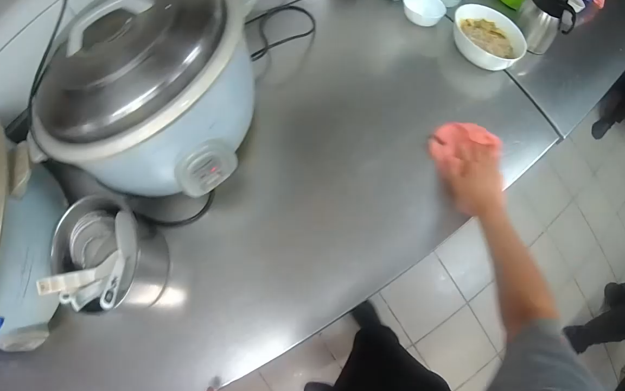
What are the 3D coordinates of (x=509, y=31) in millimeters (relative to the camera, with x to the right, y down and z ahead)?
(490, -412, 652)

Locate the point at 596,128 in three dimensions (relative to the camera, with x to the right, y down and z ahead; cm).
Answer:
(189.9, -46.3, 159.4)

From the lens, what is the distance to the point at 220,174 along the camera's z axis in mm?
531

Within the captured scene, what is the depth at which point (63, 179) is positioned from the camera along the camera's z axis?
1.813ft

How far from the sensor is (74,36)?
1.108 ft

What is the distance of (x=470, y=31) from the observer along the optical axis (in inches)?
26.46

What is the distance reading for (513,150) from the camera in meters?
0.720

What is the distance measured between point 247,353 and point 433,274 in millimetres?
1092

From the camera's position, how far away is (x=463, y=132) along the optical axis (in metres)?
0.601

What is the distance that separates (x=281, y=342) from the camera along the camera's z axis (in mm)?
529

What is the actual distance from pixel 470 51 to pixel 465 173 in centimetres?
32.8

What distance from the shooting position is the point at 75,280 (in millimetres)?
433

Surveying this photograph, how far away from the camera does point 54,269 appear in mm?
441

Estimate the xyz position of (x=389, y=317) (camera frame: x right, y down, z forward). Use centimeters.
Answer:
(31.4, 49.5, 126.6)
